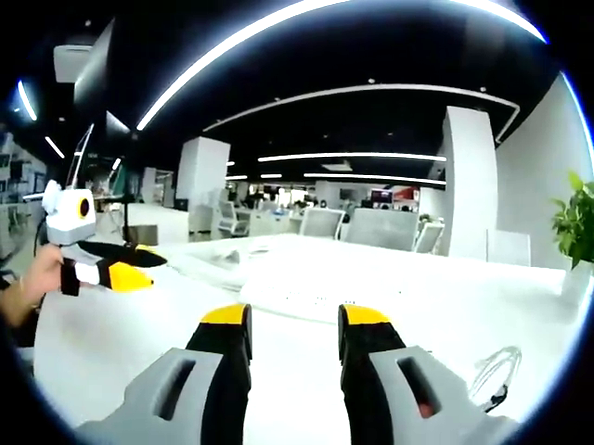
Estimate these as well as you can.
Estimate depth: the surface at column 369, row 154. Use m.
3.86 m
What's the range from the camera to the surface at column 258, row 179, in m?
4.69 m
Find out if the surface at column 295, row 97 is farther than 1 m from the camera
yes
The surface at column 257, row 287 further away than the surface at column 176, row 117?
no
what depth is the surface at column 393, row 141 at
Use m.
3.48 m
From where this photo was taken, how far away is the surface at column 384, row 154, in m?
3.77 m
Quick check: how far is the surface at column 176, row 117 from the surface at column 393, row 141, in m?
4.65 m
